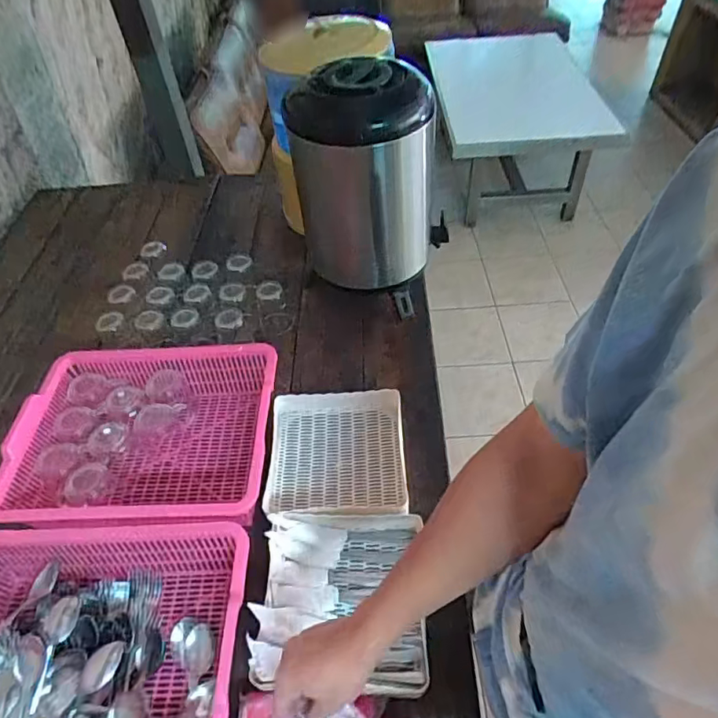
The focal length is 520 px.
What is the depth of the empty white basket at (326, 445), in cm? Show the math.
Edge pixels: (270, 455), (404, 455)
True span ~ 21.3 cm
Span in pixels = 404 - 270 = 134 px
Distance = focal length * true span / span in pixels = 520 * 21.3 / 134 = 82.7 cm
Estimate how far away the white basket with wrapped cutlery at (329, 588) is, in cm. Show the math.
Edge pixels: (367, 516), (365, 694)
True span ~ 23.5 cm
Span in pixels = sqrt((367 - 365)**2 + (694 - 516)**2) = 178 px
Distance = focal length * true span / span in pixels = 520 * 23.5 / 178 = 68.7 cm
